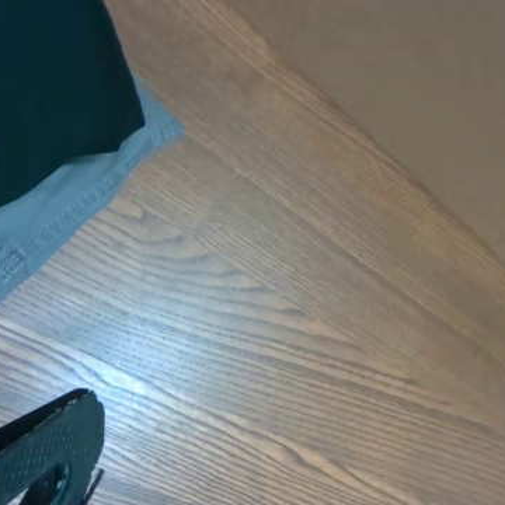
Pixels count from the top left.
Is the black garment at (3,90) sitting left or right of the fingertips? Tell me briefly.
Left, I think.
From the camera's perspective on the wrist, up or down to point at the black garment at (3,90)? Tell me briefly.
Direction: up.
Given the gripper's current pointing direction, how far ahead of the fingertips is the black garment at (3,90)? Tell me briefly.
15.6 cm more.
